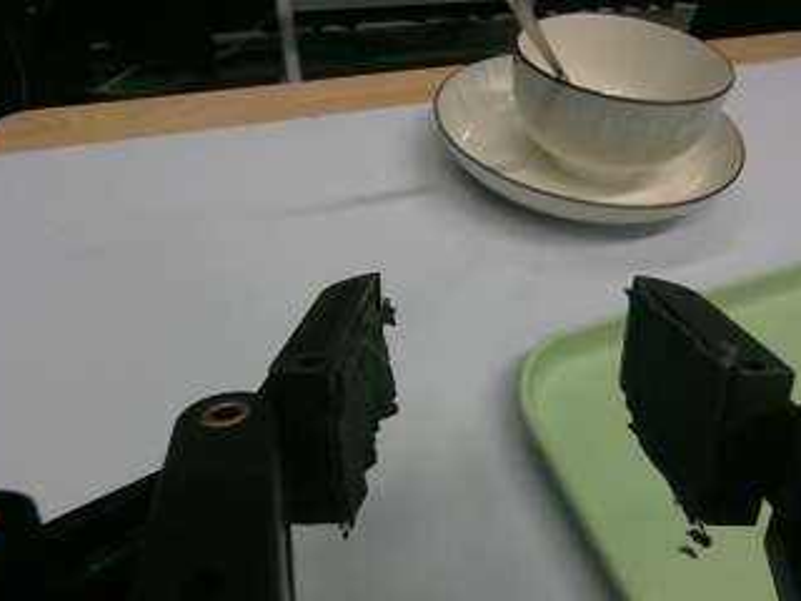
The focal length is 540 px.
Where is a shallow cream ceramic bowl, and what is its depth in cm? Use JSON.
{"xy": [617, 118], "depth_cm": 25.5}
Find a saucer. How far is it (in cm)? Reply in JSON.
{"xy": [494, 148], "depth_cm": 33.0}
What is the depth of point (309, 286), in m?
0.249
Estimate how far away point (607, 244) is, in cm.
28.6
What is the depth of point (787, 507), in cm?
6.9
